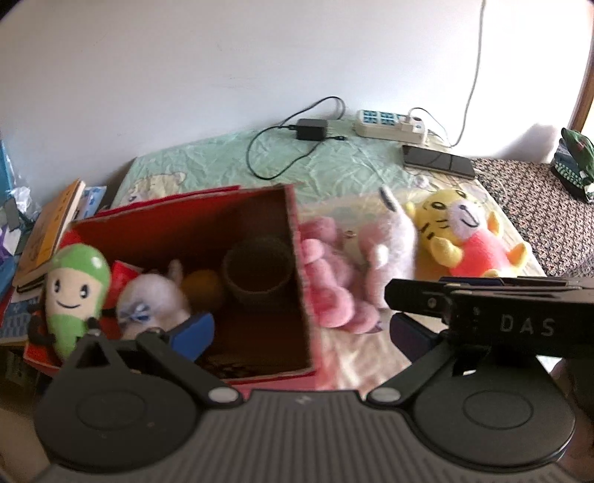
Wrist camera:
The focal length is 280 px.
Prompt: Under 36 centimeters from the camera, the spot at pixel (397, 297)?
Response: Yes

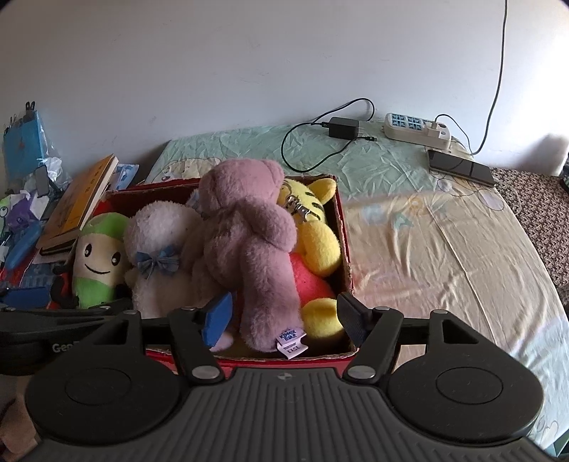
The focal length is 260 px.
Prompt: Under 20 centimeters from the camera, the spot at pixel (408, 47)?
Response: No

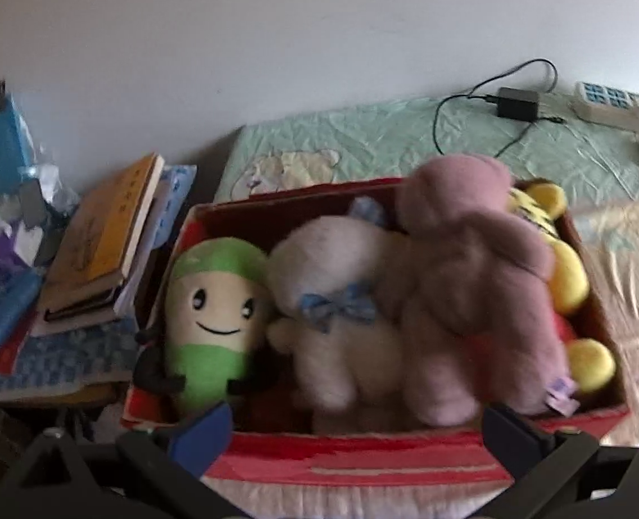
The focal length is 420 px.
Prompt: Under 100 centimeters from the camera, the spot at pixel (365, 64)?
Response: Yes

